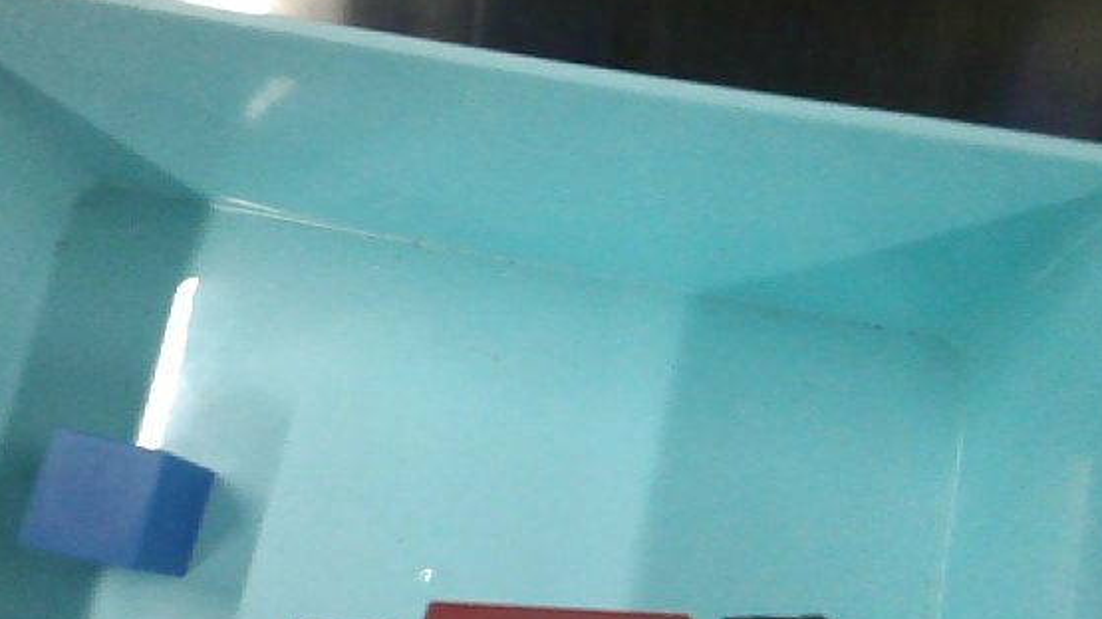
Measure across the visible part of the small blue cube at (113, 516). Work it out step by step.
Real span ≈ 3.4 cm
Edges: (102, 562), (132, 445)
Span in pixels = sqrt((132 - 102)^2 + (562 - 445)^2) = 121 px
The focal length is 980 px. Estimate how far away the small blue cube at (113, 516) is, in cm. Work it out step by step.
Depth = focal length * real span / span in pixels = 980 * 3.4 / 121 = 27.5 cm
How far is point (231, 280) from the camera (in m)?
0.335
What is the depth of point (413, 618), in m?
0.306
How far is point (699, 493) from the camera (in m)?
0.314
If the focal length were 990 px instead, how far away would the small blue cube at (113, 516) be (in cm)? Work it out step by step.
Depth = focal length * real span / span in pixels = 990 * 3.4 / 121 = 27.8 cm
